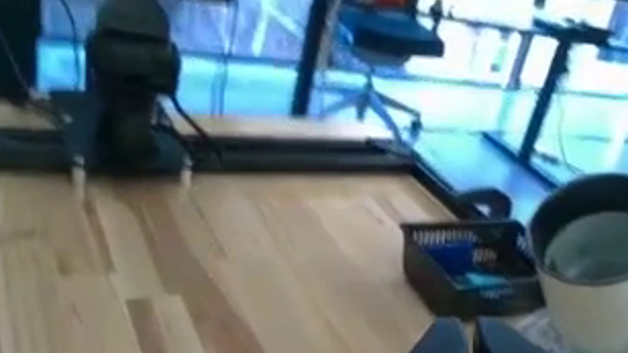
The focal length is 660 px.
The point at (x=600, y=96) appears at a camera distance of 479.3 centimetres.
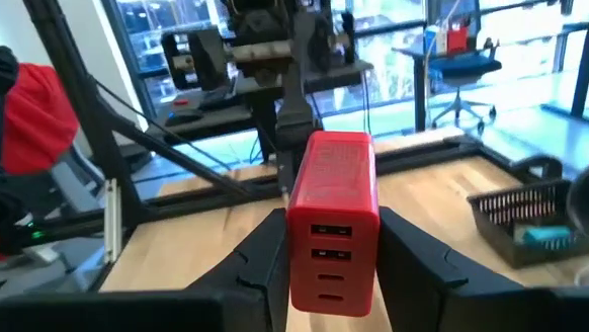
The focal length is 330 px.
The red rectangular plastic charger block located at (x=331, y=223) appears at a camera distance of 9.0 centimetres.
